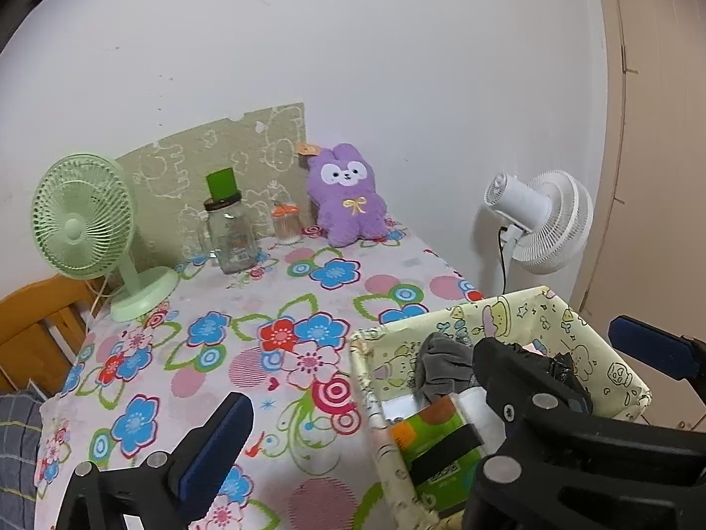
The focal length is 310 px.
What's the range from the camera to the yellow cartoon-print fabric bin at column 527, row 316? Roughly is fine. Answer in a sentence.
The estimated depth of the yellow cartoon-print fabric bin at column 527, row 316 from the camera is 27cm.

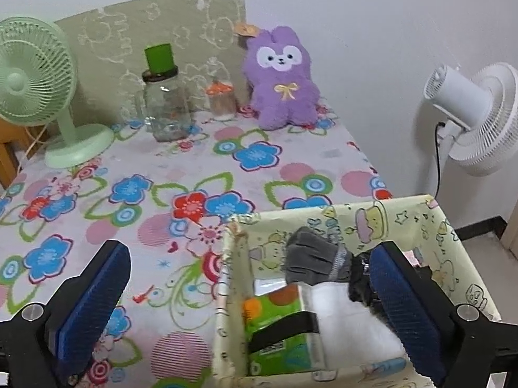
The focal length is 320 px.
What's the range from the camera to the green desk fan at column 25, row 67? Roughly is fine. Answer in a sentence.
The estimated depth of the green desk fan at column 25, row 67 from the camera is 44cm.

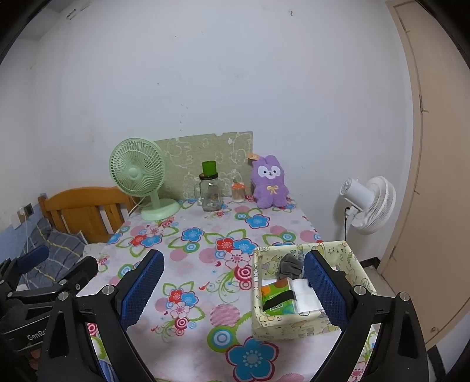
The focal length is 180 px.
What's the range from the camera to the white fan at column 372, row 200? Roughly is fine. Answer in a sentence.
The estimated depth of the white fan at column 372, row 200 from the camera is 63cm.

